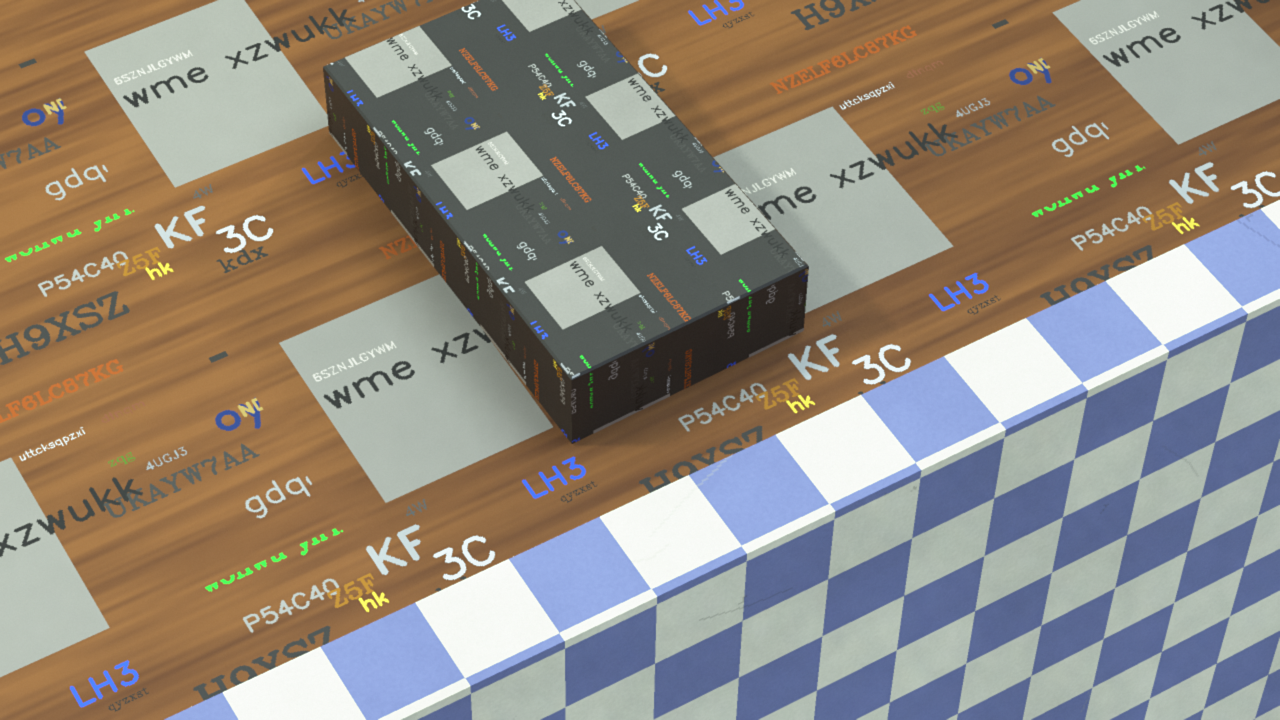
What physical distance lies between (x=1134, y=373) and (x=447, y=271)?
0.53 metres

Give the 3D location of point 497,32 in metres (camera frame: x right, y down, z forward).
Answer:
(-0.052, -0.119, 1.118)

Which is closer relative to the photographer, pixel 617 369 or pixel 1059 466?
pixel 1059 466

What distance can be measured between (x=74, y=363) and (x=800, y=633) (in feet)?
1.77

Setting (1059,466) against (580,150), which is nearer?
(1059,466)

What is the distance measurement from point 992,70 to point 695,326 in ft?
0.64

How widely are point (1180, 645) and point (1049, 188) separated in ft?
1.53

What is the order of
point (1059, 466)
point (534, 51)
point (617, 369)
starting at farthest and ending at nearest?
point (534, 51) → point (617, 369) → point (1059, 466)

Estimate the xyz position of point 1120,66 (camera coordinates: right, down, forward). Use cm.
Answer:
(18.1, -11.1, 116.2)

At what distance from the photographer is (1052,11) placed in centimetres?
118.0

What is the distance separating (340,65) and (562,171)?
9.5 cm

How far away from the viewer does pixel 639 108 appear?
1.09m

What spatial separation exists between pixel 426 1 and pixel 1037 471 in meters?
0.64

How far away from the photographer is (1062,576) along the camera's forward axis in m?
0.62

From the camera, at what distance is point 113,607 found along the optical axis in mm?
1000

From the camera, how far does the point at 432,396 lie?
3.467 ft

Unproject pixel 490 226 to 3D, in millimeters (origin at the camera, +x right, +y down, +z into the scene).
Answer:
(-51, -46, 1059)

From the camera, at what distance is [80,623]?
0.99 meters

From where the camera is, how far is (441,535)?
1020mm

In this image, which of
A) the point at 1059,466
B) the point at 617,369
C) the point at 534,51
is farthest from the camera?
the point at 534,51

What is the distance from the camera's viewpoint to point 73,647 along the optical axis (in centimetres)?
99.0

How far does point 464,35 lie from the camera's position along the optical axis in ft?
3.67

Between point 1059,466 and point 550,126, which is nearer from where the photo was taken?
point 1059,466
